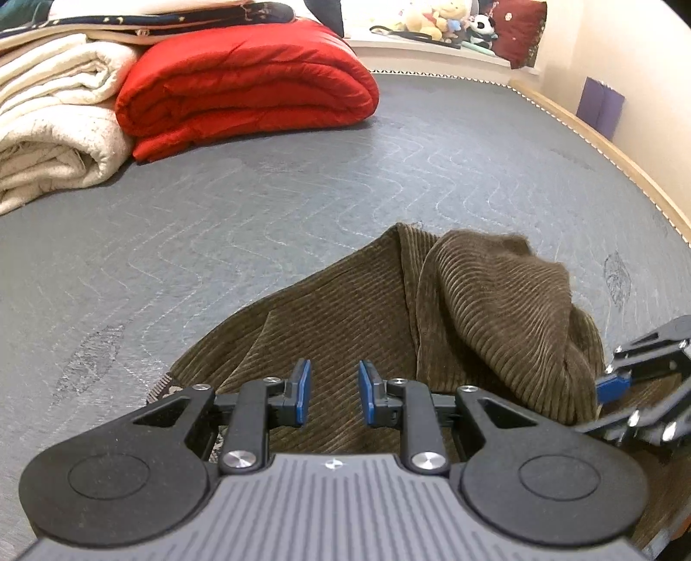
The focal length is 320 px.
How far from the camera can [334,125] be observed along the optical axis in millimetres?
658

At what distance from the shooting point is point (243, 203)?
0.49 meters

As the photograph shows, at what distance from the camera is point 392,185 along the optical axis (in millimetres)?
530

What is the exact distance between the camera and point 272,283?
39.1cm

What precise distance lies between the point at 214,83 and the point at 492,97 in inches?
37.49

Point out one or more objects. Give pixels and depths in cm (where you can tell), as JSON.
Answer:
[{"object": "folded red quilt", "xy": [246, 87], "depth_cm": 53.4}, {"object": "raised hump", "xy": [505, 293]}, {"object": "grey mattress", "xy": [259, 194], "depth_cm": 51.0}]

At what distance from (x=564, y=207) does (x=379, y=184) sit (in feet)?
1.26

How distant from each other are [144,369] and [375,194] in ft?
1.37

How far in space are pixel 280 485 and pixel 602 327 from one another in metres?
0.49

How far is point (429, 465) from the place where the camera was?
0.198ft

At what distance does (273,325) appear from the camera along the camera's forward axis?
0.33 metres

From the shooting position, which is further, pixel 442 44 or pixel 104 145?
pixel 442 44

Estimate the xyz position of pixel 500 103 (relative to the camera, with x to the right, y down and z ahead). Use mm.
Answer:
(561, -647, 894)

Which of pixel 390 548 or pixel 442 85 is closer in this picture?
pixel 390 548

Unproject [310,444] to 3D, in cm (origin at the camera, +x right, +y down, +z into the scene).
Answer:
(-2.5, 13.7, 26.6)

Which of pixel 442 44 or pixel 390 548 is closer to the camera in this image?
pixel 390 548

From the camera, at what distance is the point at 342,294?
1.166 ft

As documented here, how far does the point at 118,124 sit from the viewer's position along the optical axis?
19.86 inches
